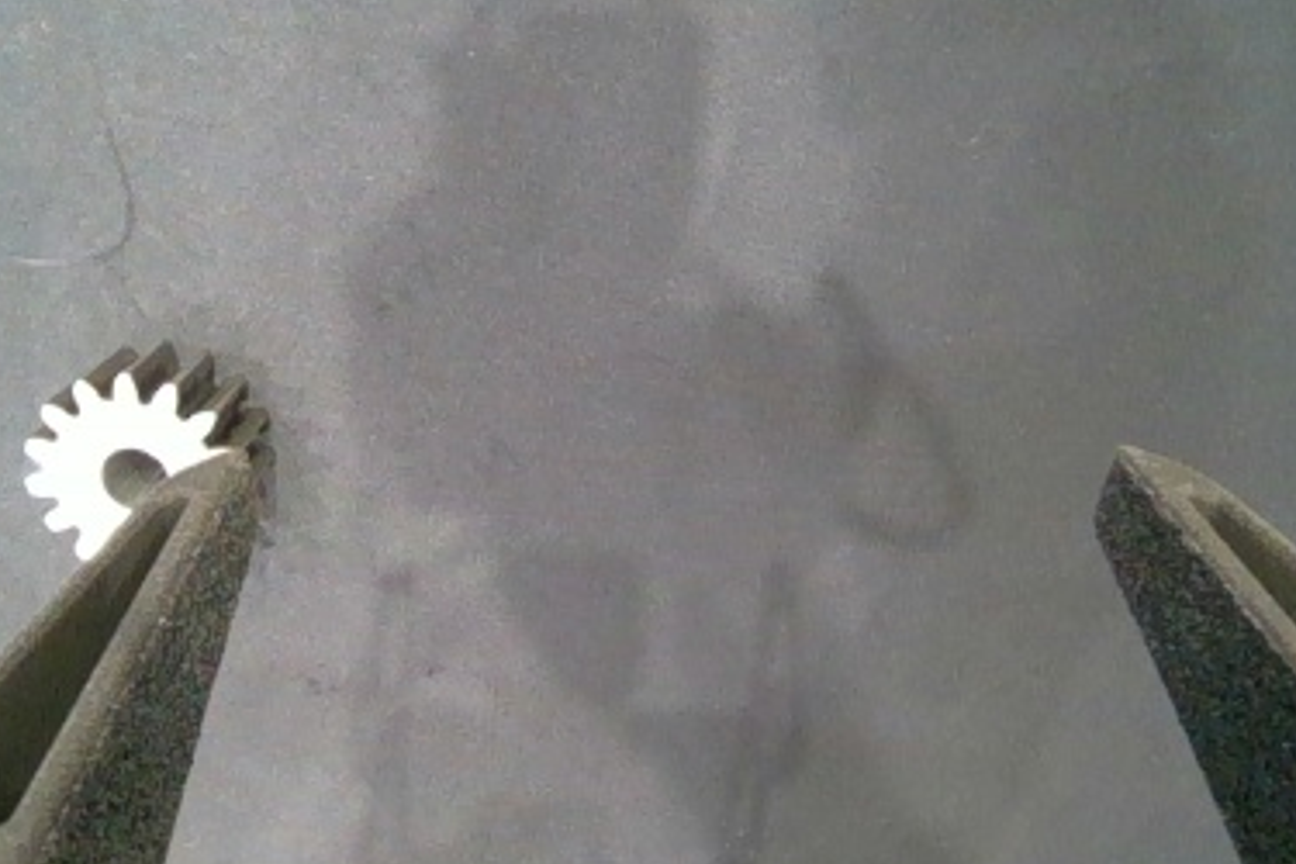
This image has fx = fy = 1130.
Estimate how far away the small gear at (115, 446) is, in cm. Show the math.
Actual size ≈ 4.7 cm
Edges: (41, 498), (213, 381)
Size in the image = √((213 − 41)² + (498 − 381)²) = 208 px
Depth = focal length × actual size / size in the image = 1130 × 4.7 / 208 = 25.5 cm
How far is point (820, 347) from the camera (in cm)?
27.9
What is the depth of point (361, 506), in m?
0.294
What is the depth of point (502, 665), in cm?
31.4
